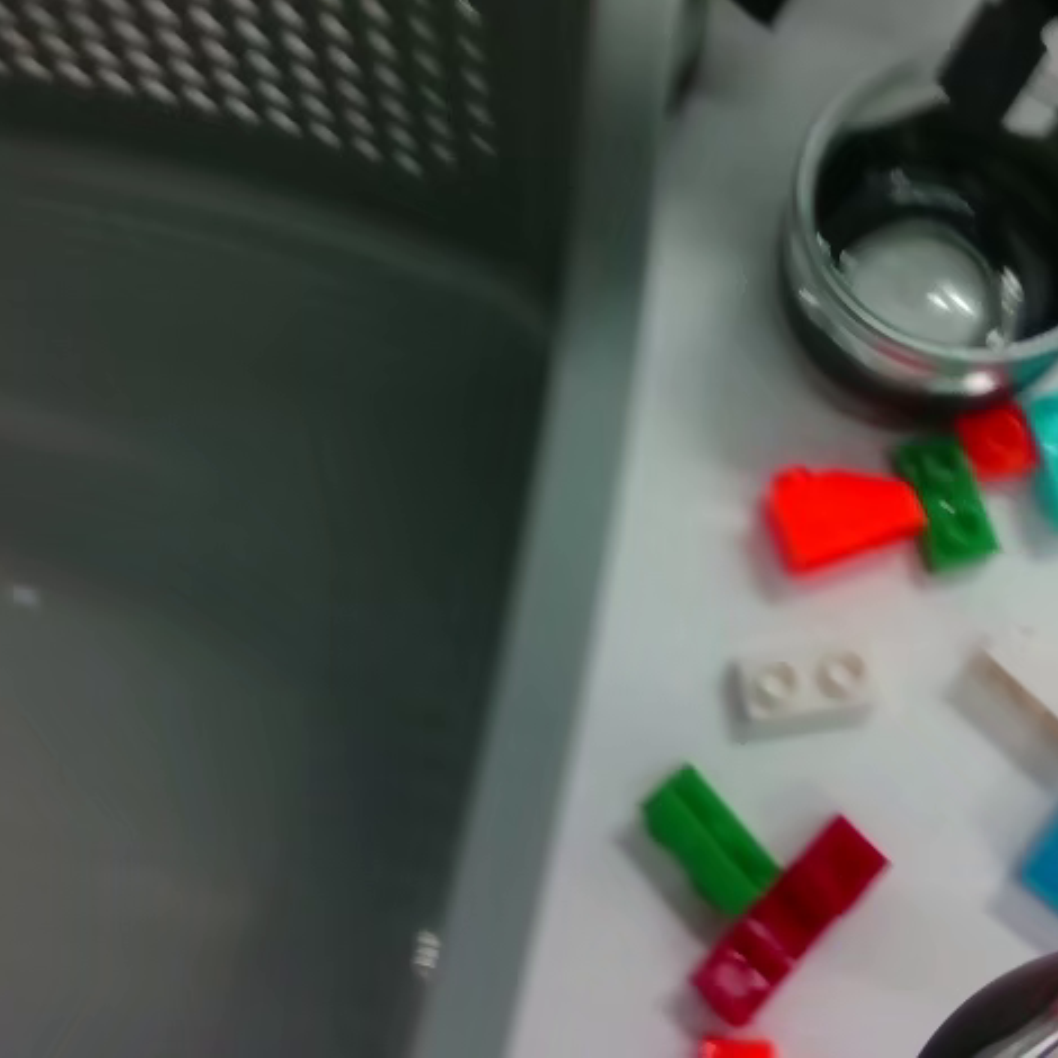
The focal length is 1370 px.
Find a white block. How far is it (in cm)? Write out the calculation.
Pixel: (807, 687)
Opposite edges: (739, 698), (873, 681)
Size in pixels = sqrt((873 - 739)**2 + (698 - 681)**2) = 135 px
Physical size ~ 3.2 cm
Distance = focal length * physical size / size in pixels = 1370 * 3.2 / 135 = 32.5 cm
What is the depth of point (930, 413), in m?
0.328
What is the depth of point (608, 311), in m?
0.172
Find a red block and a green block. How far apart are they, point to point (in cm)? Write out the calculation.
Red block: pixel (831, 516), depth ~ 32.3 cm
Green block: pixel (957, 539), depth ~ 32.5 cm
Gap across the image ~ 3.0 cm
Depth gap = 32.5 - 32.3 = 0.2 cm
Total distance = sqrt(gap across the image**2 + depth gap**2) = sqrt(3.0**2 + 0.2**2) = 3.0 cm
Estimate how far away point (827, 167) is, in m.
0.318
